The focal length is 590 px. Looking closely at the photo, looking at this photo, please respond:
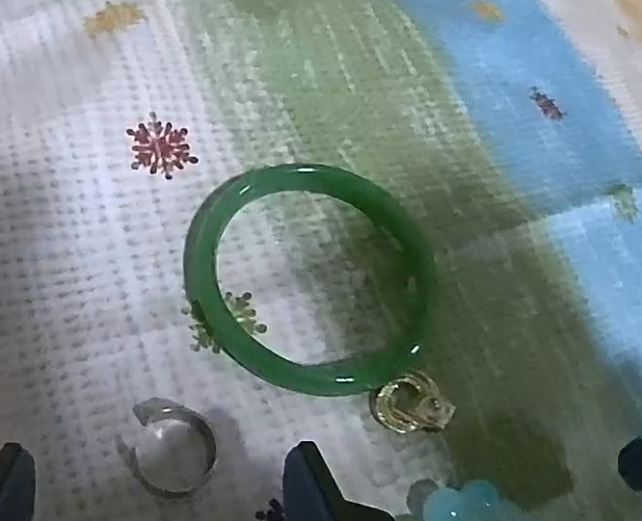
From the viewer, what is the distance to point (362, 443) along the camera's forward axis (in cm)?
15.5

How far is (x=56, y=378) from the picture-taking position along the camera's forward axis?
13.5 centimetres

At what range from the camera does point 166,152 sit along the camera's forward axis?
18.0 cm

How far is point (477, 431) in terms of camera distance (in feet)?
0.556

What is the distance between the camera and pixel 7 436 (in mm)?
123

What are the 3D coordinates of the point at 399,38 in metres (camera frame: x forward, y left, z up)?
(0.252, -0.039, 0.098)

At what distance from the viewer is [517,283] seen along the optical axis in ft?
0.668

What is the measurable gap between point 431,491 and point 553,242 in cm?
11.4

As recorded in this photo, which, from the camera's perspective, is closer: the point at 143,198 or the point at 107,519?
the point at 107,519

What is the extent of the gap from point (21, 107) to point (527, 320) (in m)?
0.183

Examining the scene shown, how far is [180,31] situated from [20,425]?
0.154 meters

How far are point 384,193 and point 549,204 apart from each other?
8.1cm

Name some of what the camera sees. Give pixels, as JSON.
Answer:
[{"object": "green bangle", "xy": [308, 294]}, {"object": "small gold ring", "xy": [414, 403]}, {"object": "pale blue bead bracelet", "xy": [484, 515]}, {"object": "silver ring", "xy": [168, 460]}]

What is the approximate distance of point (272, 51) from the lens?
220 mm

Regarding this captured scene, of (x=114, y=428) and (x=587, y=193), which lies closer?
(x=114, y=428)

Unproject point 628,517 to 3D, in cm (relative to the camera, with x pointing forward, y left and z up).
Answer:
(17.5, -11.4, -8.3)

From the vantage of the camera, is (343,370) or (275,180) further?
(275,180)

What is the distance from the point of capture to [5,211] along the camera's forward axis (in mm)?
151
